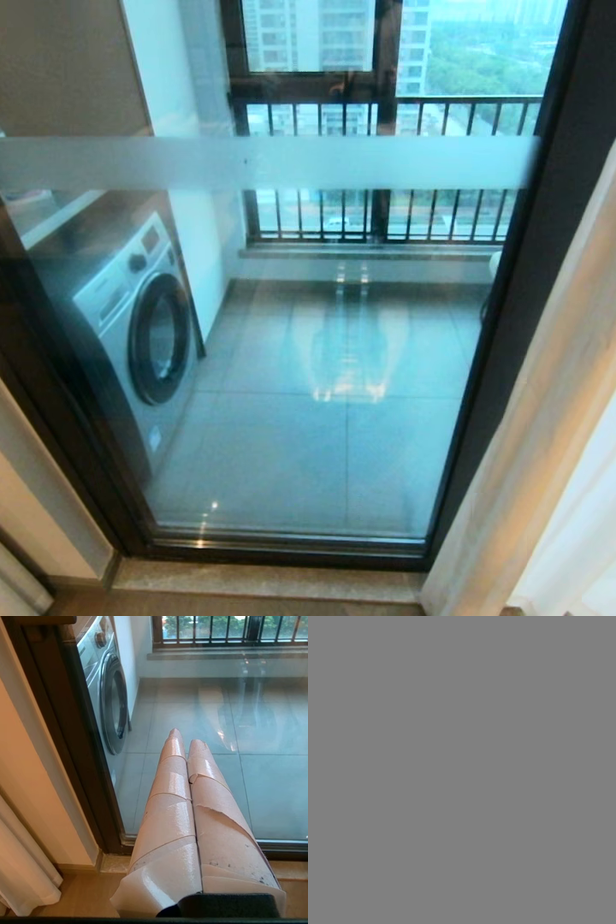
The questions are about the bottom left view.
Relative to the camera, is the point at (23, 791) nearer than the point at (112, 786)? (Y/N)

Y.

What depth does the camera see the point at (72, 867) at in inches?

49.4

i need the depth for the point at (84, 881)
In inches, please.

49.3

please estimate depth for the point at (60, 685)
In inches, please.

27.3

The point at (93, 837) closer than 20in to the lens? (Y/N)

N.

